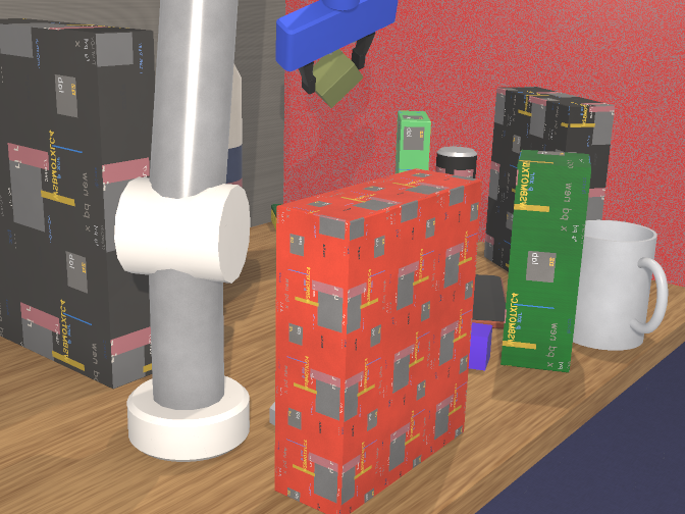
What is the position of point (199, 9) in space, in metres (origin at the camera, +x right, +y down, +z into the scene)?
(-0.100, -0.173, 0.652)

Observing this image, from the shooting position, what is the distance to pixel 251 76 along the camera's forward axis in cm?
141.4

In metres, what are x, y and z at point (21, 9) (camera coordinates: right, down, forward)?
(-0.377, -0.291, 1.092)

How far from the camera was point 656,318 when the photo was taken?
0.894m

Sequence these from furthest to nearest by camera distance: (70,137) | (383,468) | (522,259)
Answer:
(522,259) → (70,137) → (383,468)

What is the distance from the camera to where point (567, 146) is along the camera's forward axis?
1023mm

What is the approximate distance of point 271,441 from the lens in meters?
0.734

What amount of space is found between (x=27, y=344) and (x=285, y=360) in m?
0.374

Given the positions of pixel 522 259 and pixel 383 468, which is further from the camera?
pixel 522 259

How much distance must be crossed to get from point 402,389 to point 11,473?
291 millimetres

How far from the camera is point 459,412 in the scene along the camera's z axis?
742 millimetres

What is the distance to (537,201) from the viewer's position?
83.6 cm

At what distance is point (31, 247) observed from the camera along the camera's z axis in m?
0.850

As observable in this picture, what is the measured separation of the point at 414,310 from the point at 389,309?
0.032 m

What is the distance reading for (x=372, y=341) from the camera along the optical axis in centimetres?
61.6

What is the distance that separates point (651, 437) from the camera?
8.315 feet

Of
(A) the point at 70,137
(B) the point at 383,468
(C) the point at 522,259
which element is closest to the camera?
(B) the point at 383,468

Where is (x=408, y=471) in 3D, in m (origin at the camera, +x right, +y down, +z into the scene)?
(0.049, 0.160, 0.693)

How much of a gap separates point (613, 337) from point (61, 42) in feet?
1.921

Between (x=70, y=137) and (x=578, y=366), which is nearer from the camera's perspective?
(x=70, y=137)

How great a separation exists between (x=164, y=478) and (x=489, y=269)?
608 mm

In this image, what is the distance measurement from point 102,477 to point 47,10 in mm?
662
